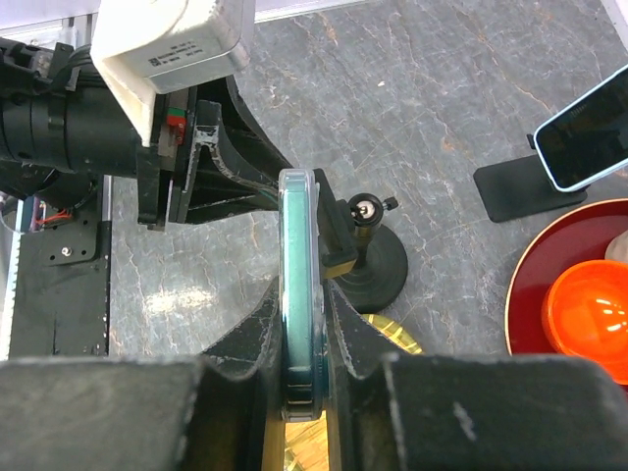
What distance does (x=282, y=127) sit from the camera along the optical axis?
0.509 m

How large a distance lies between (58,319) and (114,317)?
0.221ft

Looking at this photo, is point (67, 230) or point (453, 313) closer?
point (453, 313)

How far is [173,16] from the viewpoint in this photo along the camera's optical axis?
0.119m

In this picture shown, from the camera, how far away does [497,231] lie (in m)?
0.442

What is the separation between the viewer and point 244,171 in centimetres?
21.7

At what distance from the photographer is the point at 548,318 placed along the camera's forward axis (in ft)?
1.149

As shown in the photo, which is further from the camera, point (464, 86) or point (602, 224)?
point (464, 86)

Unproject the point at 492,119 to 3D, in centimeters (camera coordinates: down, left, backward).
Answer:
(-15.0, -23.0, -48.8)

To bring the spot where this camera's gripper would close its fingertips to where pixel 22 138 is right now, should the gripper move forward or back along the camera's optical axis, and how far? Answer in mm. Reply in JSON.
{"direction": "forward", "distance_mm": 27}

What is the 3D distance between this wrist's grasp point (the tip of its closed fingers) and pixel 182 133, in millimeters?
94

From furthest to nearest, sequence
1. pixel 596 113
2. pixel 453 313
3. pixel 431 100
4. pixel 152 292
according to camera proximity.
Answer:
1. pixel 431 100
2. pixel 152 292
3. pixel 453 313
4. pixel 596 113

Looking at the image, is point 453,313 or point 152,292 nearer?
point 453,313

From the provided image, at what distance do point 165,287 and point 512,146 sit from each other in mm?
457

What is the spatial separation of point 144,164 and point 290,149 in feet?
1.089

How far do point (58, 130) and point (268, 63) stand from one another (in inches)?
16.63

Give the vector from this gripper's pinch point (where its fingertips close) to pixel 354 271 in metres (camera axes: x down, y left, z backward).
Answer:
(0.017, -0.048, -0.272)

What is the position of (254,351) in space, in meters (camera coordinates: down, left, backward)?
(0.024, 0.012, -0.081)

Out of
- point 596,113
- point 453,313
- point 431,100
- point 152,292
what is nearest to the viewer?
point 596,113

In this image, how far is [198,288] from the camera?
1.472 feet

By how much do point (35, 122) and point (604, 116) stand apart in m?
0.424

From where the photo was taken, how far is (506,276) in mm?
425

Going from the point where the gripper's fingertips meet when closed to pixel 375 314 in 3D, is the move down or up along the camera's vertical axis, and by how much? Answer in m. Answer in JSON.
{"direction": "down", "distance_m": 0.065}

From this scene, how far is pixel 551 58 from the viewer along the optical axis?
20.05 inches

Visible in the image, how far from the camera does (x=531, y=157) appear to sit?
45.7 cm

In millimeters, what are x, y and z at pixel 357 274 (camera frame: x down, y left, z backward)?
(41, -50, -421)

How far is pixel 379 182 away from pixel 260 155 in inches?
9.62
